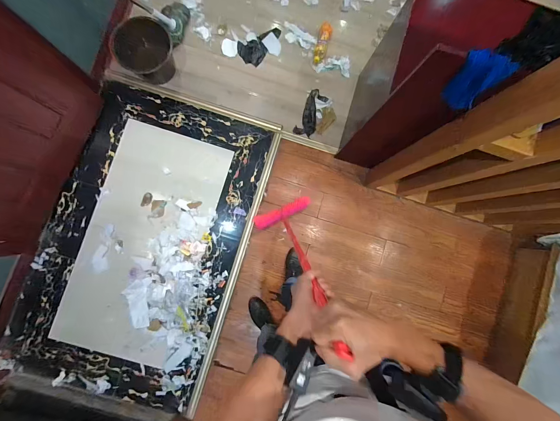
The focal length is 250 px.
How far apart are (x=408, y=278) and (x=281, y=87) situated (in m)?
1.302

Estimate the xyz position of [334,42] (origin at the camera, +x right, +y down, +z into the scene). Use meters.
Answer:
(0.325, -1.006, 1.506)

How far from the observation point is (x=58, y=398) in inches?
47.50

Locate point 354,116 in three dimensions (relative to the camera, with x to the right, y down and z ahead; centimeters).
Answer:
(39.4, -49.9, 133.0)

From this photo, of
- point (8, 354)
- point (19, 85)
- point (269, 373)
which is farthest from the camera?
point (8, 354)

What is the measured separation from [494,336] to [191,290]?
5.125ft

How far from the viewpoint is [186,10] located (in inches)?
54.01

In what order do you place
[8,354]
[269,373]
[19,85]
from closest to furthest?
[269,373]
[19,85]
[8,354]

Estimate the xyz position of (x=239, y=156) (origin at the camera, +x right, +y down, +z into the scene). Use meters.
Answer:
(-0.223, -0.298, 1.390)

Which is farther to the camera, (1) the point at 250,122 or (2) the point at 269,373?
(1) the point at 250,122

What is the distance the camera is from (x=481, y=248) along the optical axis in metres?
1.394

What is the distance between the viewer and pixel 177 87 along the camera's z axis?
1.377 m

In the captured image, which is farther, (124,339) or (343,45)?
(343,45)

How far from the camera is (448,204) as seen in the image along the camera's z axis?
132.6 cm

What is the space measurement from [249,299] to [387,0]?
1886mm

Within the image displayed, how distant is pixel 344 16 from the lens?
147.0cm

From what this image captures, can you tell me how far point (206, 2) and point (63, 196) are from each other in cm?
130.8

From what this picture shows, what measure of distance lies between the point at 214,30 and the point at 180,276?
1.359 meters

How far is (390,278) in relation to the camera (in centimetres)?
141.7

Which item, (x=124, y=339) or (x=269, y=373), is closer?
(x=269, y=373)

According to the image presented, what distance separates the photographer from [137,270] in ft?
4.215

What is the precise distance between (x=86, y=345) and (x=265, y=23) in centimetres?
196.9

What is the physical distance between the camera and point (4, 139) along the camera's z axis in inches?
39.97
